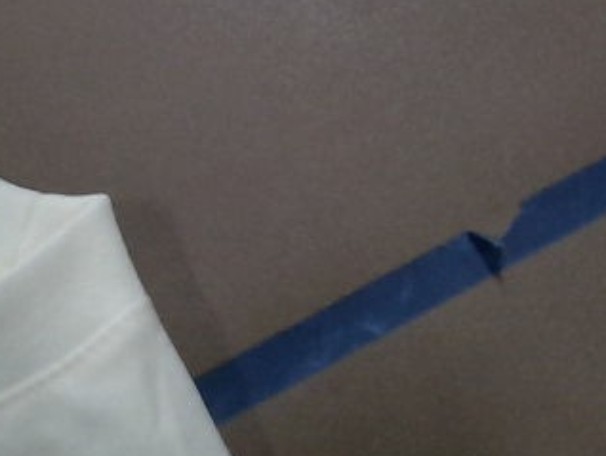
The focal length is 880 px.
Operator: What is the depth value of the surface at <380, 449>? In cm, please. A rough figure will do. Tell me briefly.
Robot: The z-distance from the camera to the surface at <380, 449> is 17 centimetres.
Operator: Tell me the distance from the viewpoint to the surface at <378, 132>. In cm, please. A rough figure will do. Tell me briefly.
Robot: From the lens, the surface at <378, 132> is about 18 centimetres away.
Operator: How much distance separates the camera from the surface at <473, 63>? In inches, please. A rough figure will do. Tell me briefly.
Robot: The surface at <473, 63> appears at a camera distance of 7 inches.
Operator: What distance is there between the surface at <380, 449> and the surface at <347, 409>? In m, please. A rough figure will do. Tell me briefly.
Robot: The surface at <380, 449> and the surface at <347, 409> are 0.01 metres apart.
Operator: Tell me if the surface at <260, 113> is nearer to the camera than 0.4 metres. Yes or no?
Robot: Yes
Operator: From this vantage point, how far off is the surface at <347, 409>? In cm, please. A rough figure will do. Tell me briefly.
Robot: From the lens, the surface at <347, 409> is about 17 centimetres away.
